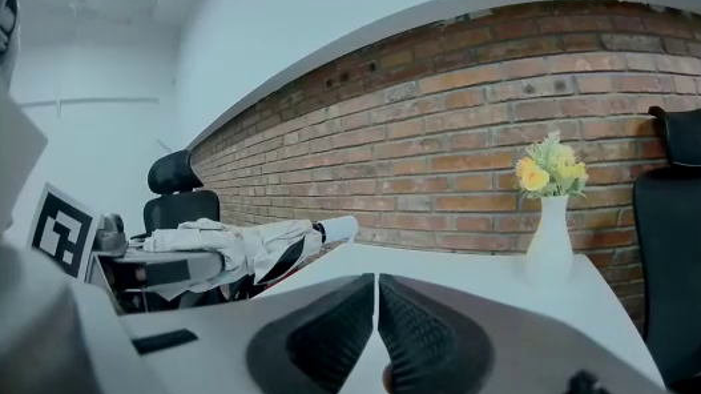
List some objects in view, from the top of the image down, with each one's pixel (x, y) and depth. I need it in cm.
1. yellow flower bouquet: [550, 168]; 29.9 cm
2. white cloth: [256, 250]; 18.3 cm
3. white vase: [550, 253]; 32.7 cm

